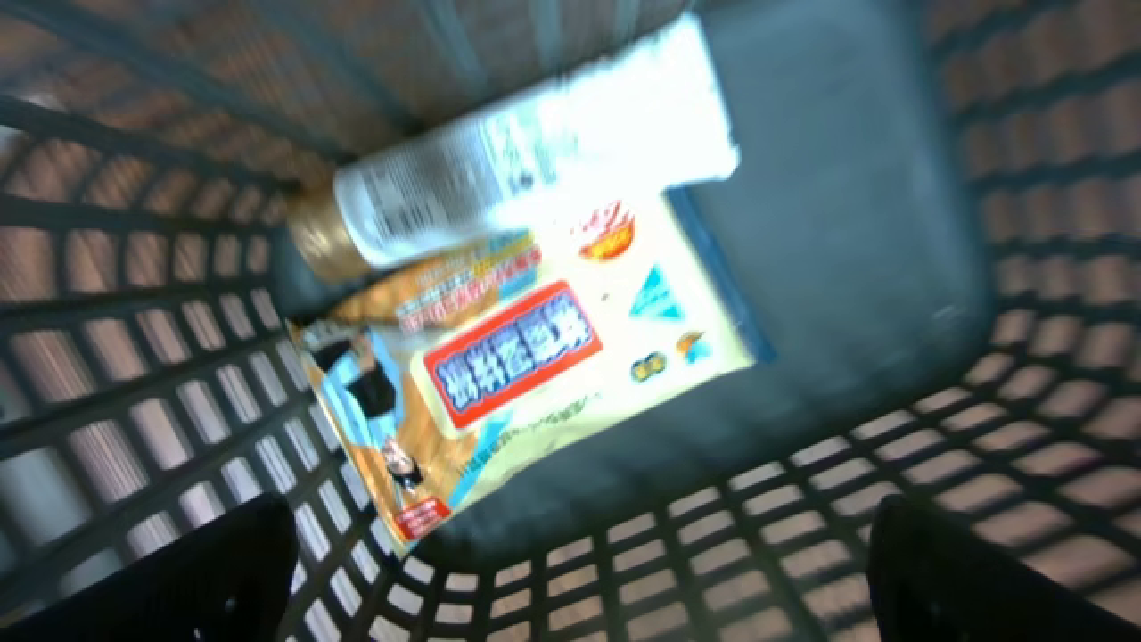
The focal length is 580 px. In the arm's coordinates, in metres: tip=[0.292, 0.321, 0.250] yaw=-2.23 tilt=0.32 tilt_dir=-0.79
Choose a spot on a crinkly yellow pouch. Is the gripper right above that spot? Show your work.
Crinkly yellow pouch: pixel (532, 336)
Where the gripper would land: (554, 337)
Gap right in the image ≈ -0.011 m
Gap up in the image ≈ 0.001 m
Image right, in the arm's axes = (cos(yaw), sin(yaw)) = (cos(-2.23), sin(-2.23)) = (-0.612, -0.790)
Image up, in the arm's axes = (-sin(yaw), cos(yaw)) = (0.790, -0.612)
Move = gap right · image right + gap up · image up = -0.011 · (-0.612, -0.790) + 0.001 · (0.790, -0.612) = (0.008, 0.008) m
Target = tip + move = (0.292, 0.321) + (0.008, 0.008) = (0.300, 0.329) m
Distance to move = √(0.008² + 0.008²) = 0.011 m
Lined up (within 0.02 m)? 0.011 < 0.02, so yes
